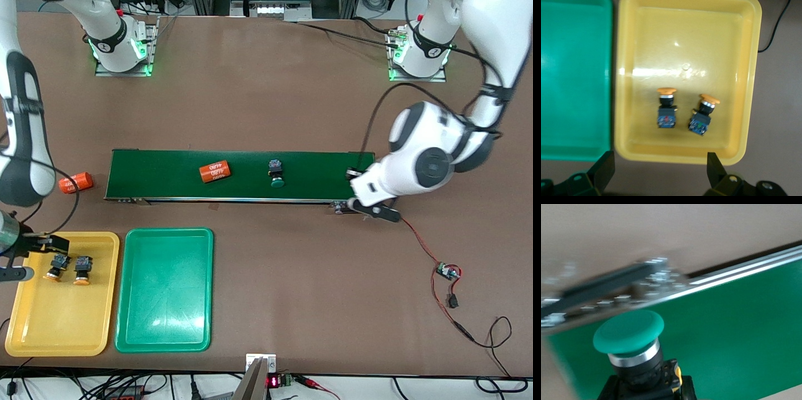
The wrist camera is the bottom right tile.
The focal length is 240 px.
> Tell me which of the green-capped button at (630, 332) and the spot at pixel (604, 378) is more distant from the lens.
the spot at pixel (604, 378)
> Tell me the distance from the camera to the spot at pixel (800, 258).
22.0 centimetres
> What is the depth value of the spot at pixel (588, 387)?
22.1 centimetres
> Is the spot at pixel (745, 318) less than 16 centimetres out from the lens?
no
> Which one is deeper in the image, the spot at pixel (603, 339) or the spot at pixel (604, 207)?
the spot at pixel (604, 207)
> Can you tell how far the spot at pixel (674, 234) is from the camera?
25.4 centimetres
